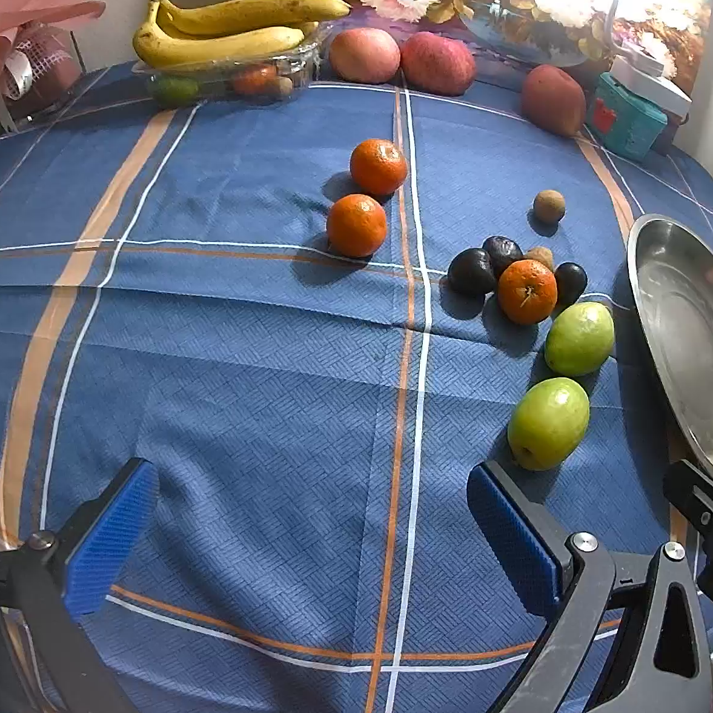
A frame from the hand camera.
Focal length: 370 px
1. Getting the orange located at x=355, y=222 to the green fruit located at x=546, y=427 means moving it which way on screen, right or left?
right
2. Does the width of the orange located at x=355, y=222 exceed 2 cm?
yes
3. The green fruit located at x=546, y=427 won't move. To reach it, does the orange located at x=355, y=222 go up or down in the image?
down
